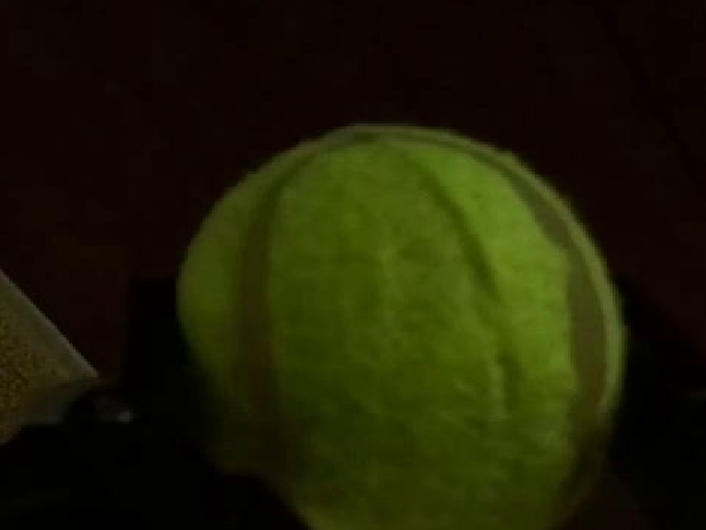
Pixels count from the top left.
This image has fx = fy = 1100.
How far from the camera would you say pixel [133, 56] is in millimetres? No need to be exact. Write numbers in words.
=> two hundred seventy-eight millimetres
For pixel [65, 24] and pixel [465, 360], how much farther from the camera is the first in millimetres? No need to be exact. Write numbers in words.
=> one hundred thirty-seven millimetres
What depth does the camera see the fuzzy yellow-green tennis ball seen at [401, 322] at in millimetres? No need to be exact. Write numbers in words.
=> one hundred thirty-two millimetres
